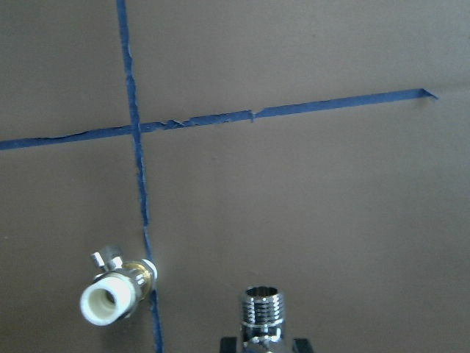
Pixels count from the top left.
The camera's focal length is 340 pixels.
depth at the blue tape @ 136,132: 36 cm.
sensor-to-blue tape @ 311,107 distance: 36 cm.
